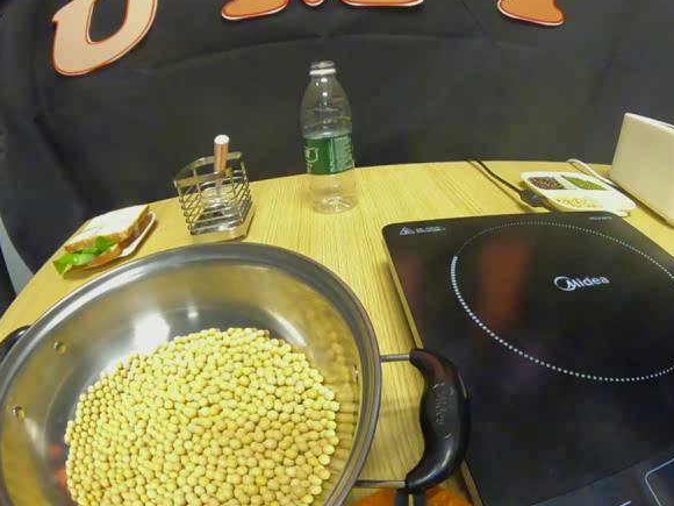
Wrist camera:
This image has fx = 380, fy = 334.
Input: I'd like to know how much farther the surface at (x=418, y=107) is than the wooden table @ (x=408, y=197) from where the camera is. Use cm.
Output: 15.2
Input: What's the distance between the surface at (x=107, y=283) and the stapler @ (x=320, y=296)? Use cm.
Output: Stapler not visible
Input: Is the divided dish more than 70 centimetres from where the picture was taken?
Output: No
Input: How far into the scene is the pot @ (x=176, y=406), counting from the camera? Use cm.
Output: 21.7
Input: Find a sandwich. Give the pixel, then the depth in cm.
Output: (x=100, y=236), 42.0 centimetres
